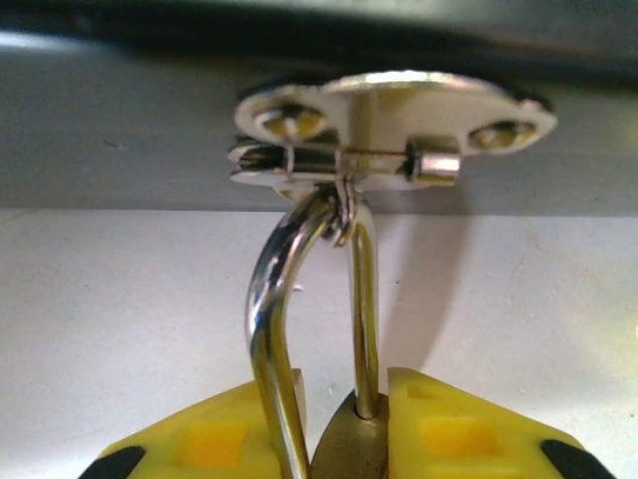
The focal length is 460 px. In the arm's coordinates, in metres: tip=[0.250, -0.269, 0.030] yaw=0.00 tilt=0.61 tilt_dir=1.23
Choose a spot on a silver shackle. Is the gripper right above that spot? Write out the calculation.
Silver shackle: at (266, 318)
Where the gripper would land: (342, 395)
Gap right in the picture ≈ -0.017 m
Gap up in the picture ≈ 0.018 m
Picture right, in the arm's axes = (cos(yaw), sin(yaw)) = (cos(0.00), sin(0.00)) = (1.000, 0.000)
Picture up, in the arm's axes = (-sin(yaw), cos(yaw)) = (0.000, 1.000)
Move = gap right × picture right + gap up × picture up = -0.017 × (1.000, 0.000) + 0.018 × (0.000, 1.000) = (-0.017, 0.018) m
Goal = tip + move = (0.250, -0.269) + (-0.017, 0.018) = (0.233, -0.251) m
Distance to move = √((-0.017)² + 0.018²) = 0.025 m
Lined up (within 0.02 m)? 0.025 ≥ 0.02, so no
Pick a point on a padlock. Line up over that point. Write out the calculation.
Padlock: at (351, 465)
Where the gripper would land: (342, 395)
Gap right in the picture ≈ -0.001 m
Gap up in the picture ≈ -0.008 m
Picture right, in the arm's axes = (cos(yaw), sin(yaw)) = (cos(0.00), sin(0.00)) = (1.000, 0.000)
Picture up, in the arm's axes = (-sin(yaw), cos(yaw)) = (0.000, 1.000)
Move = gap right × picture right + gap up × picture up = -0.001 × (1.000, 0.000) + (-0.008) × (0.000, 1.000) = (-0.001, -0.008) m
Goal = tip + move = (0.250, -0.269) + (-0.001, -0.008) = (0.249, -0.277) m
Distance to move = √((-0.001)² + (-0.008)²) = 0.008 m
Lined up already (within 0.02 m)? 0.008 < 0.02, so yes
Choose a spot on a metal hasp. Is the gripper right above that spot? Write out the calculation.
Metal hasp: at (393, 118)
Where the gripper would land: (342, 395)
Gap right in the picture ≈ -0.005 m (measured in the arm's xy plane; from this camera angle, the point appears right of the landing spot)
Gap up in the picture ≈ 0.040 m
Picture right, in the arm's axes = (cos(yaw), sin(yaw)) = (cos(0.00), sin(0.00)) = (1.000, 0.000)
Picture up, in the arm's axes = (-sin(yaw), cos(yaw)) = (0.000, 1.000)
Move = gap right × picture right + gap up × picture up = -0.005 × (1.000, 0.000) + 0.040 × (0.000, 1.000) = (-0.005, 0.040) m
Goal = tip + move = (0.250, -0.269) + (-0.005, 0.040) = (0.245, -0.229) m
Distance to move = √((-0.005)² + 0.040²) = 0.040 m
Lined up (within 0.02 m)? 0.040 ≥ 0.02, so no
